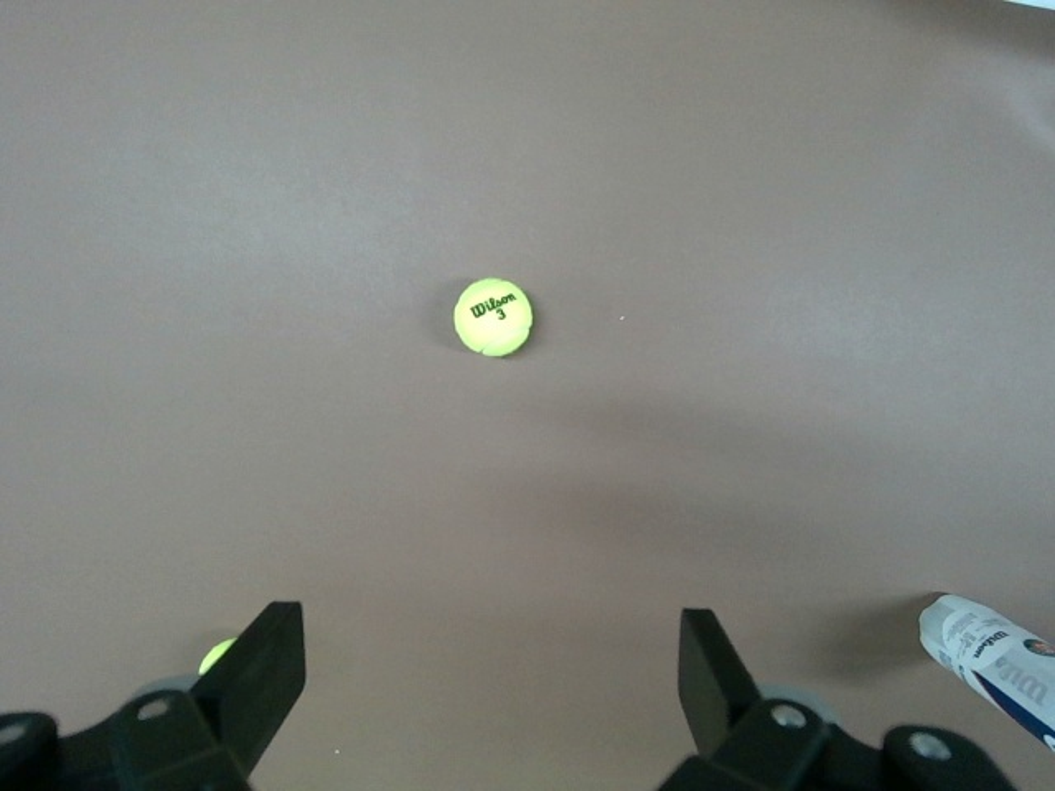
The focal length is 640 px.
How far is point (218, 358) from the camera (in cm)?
59.6
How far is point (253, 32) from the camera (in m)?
0.559
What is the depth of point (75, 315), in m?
0.584
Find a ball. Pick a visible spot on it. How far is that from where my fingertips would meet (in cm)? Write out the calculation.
Where the fingertips would meet: pixel (492, 644), depth ≈ 16.4 cm
Ball: pixel (492, 312), depth ≈ 54.3 cm
Forward = object depth - fingertip depth = 54.3 - 16.4 = 37.9 cm
Right of the fingertips ≈ -2.4 cm
Down from the fingertips ≈ -13.9 cm
Total distance = sqrt(forward^2 + right^2 + down^2) = sqrt(37.9^2 + (-2.4)^2 + (-13.9)^2) = 40.4 cm
